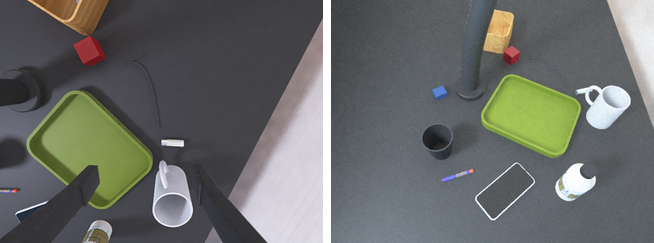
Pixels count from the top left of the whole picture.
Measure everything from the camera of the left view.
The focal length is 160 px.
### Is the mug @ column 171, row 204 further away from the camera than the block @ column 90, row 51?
Yes

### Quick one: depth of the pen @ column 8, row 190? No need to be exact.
41cm

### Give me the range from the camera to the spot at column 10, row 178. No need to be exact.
41cm

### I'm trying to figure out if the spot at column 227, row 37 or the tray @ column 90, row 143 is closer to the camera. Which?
The spot at column 227, row 37

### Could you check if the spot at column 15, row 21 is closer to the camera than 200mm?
No

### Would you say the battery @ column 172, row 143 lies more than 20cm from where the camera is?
Yes

